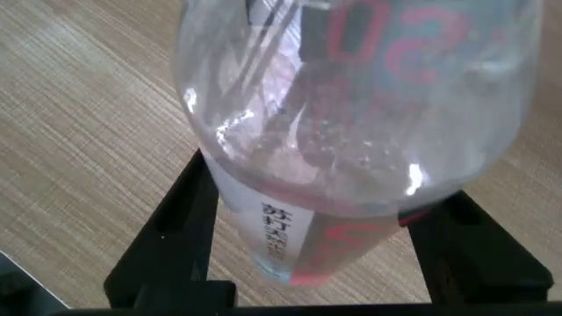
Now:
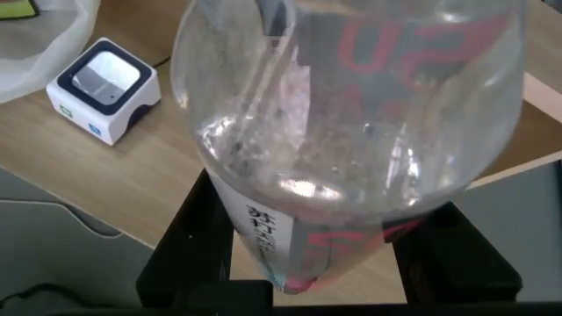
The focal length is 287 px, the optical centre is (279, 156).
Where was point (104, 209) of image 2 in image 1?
out of view
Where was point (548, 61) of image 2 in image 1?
out of view
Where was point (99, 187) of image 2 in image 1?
out of view
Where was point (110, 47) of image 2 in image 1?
out of view
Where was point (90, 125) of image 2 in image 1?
out of view
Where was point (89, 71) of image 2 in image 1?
out of view
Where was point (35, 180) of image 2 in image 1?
out of view
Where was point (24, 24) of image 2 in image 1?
out of view
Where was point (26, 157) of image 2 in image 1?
out of view
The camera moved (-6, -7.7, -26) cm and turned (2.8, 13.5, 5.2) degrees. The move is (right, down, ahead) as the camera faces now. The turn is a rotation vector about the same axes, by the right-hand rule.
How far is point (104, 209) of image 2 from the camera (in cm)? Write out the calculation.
In image 1: out of view, so can't triangulate
Depth by eye ≈ 38.3 cm
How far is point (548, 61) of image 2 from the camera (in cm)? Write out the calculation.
In image 1: out of view, so can't triangulate
Depth by eye ≈ 27.5 cm
